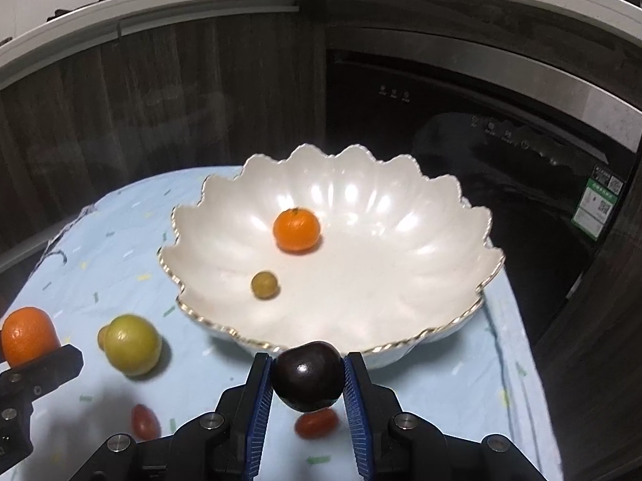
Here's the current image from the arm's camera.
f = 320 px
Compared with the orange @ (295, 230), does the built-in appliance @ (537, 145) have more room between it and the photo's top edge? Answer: no
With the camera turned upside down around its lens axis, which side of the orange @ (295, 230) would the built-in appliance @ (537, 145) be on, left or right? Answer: left
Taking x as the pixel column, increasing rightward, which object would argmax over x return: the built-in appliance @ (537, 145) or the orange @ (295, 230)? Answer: the built-in appliance
